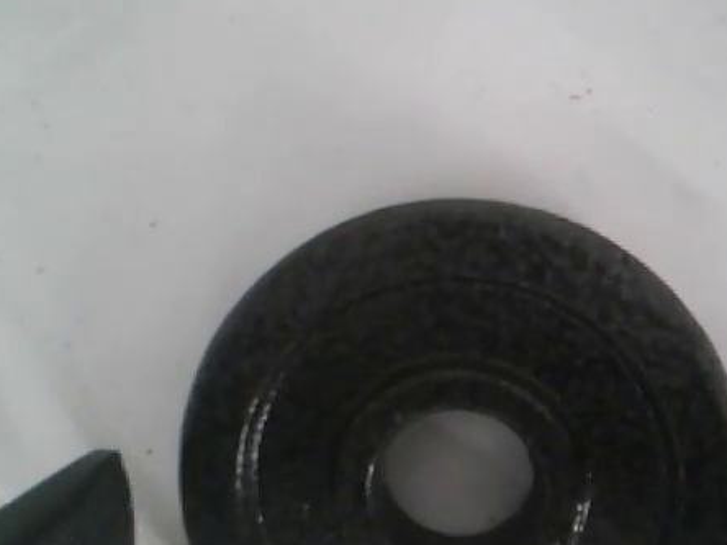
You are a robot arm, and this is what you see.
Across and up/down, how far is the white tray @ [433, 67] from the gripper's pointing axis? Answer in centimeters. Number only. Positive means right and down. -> -0.4, -6.0
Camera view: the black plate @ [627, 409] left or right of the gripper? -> right
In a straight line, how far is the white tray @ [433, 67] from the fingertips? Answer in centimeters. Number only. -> 7.1
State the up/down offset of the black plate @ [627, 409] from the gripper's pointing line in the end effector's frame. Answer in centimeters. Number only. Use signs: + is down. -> -1.0
